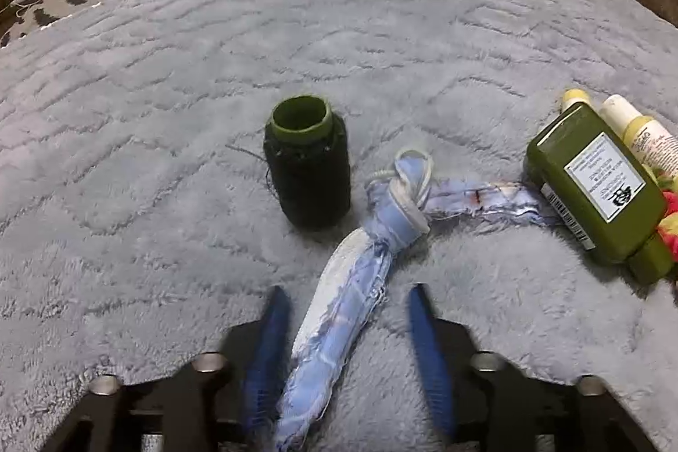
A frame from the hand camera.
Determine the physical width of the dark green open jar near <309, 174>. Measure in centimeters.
2.6 centimeters
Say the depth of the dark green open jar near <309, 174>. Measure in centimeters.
11.1 centimeters
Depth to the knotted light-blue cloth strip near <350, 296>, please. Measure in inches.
4.5 inches
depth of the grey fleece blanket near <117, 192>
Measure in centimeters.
14.8 centimeters
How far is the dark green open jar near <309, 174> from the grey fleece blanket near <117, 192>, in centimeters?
10.7 centimeters
